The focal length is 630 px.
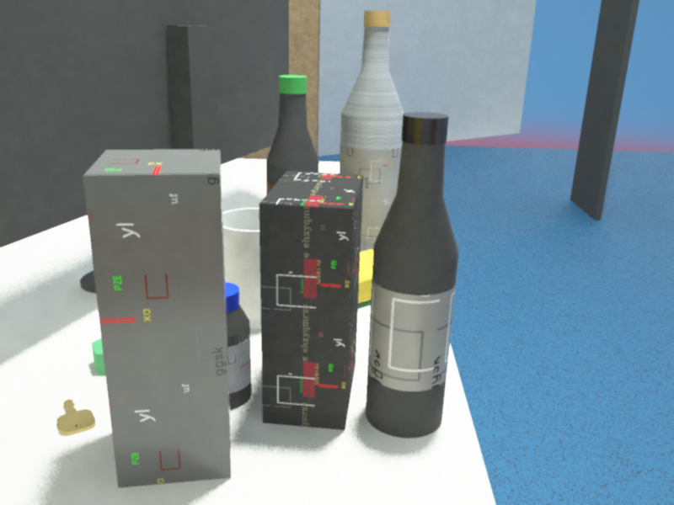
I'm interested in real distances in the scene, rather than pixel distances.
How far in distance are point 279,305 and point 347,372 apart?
71mm

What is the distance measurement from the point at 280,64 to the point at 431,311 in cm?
60.3

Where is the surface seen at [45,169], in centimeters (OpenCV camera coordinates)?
(-24.3, -6.9, 52.6)

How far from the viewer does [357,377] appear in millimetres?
543

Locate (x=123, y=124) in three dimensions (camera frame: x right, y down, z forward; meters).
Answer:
(-0.207, -0.125, 0.612)

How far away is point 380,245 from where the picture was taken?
43.4 centimetres

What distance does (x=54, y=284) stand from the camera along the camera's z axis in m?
0.713

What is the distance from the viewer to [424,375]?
0.448 m

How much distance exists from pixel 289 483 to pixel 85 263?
1.560ft

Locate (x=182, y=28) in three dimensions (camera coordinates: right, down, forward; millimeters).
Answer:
(-158, -230, 647)

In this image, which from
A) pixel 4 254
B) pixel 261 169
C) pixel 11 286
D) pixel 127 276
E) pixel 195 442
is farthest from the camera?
pixel 261 169

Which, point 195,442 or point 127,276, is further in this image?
point 195,442

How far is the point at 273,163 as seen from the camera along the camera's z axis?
694 mm

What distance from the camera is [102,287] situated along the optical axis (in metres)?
0.359

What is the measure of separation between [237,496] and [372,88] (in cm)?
47.8

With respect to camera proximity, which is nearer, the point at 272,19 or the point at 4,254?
the point at 4,254

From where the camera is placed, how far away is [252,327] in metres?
0.622

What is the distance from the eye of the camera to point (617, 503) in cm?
127.0

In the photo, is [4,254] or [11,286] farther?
[4,254]

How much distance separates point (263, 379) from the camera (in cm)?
46.4

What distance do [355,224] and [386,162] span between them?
306 millimetres

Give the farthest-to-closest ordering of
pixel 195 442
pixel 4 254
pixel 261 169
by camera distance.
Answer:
pixel 261 169 > pixel 4 254 > pixel 195 442

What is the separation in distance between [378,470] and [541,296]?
194.5cm
